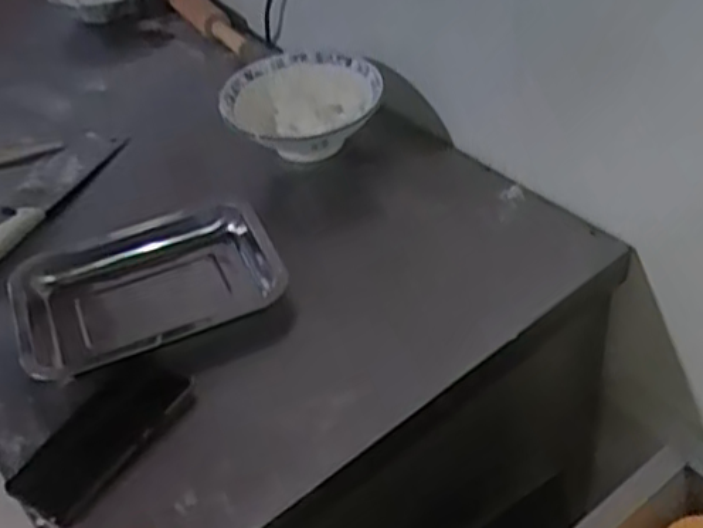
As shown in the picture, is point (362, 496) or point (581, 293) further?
point (581, 293)

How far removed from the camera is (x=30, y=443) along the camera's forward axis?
2.417 feet

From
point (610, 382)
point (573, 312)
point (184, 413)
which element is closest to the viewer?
point (184, 413)

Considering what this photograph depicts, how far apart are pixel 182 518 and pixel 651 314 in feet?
1.746

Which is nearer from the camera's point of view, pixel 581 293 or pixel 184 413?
pixel 184 413

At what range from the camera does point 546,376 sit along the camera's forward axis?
2.791ft

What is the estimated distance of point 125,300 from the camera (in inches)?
34.03

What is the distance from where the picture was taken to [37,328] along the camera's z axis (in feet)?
2.684

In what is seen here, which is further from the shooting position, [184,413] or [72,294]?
[72,294]

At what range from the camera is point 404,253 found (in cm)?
89.8

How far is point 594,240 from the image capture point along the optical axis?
34.31 inches

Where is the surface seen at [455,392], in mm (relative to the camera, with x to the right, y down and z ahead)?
(94, 115, 764)

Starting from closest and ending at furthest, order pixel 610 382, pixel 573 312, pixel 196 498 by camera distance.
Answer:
1. pixel 196 498
2. pixel 573 312
3. pixel 610 382

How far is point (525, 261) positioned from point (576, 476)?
0.252 m

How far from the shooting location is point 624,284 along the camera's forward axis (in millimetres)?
892

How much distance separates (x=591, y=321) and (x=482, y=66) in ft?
1.079

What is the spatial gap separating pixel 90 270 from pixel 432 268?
0.351 metres

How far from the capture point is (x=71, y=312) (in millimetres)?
859

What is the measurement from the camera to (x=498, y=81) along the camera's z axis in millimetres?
999

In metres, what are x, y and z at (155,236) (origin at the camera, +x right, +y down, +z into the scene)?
(-0.199, -0.028, 0.880)

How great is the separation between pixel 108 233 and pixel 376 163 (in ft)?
1.104

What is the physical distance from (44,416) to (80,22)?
0.647 m

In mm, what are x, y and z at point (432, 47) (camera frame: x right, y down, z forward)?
(100, -264, 1040)
